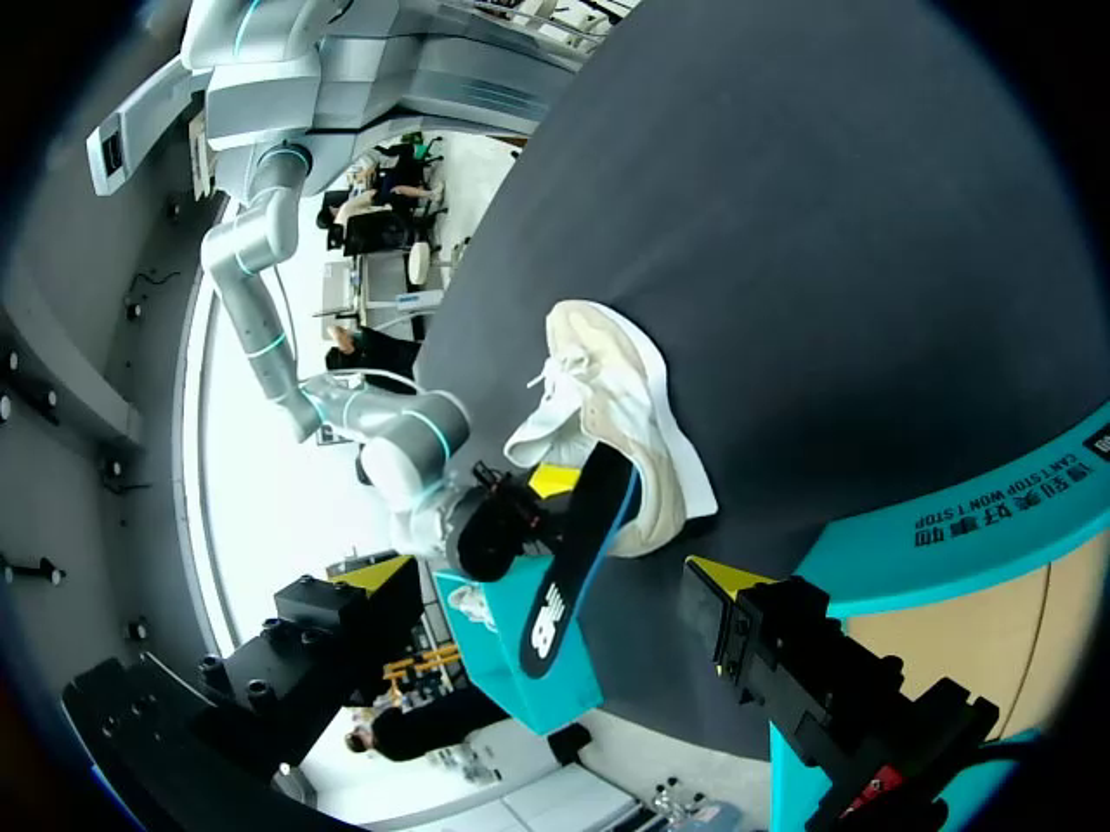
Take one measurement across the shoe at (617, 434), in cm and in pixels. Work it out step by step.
Physical span ≈ 21.1 cm
Edge pixels: (545, 367), (705, 516)
Apparent span = √((705 - 545)² + (516 - 367)²) = 219 px
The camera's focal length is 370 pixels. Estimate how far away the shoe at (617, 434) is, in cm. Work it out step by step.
Distance = focal length × physical span / apparent span = 370 × 21.1 / 219 = 35.6 cm
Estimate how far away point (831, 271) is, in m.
0.201
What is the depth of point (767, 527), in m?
0.278
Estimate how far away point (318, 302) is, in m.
3.151
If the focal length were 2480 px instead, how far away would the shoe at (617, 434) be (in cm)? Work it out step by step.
Distance = focal length × physical span / apparent span = 2480 × 21.1 / 219 = 238.9 cm
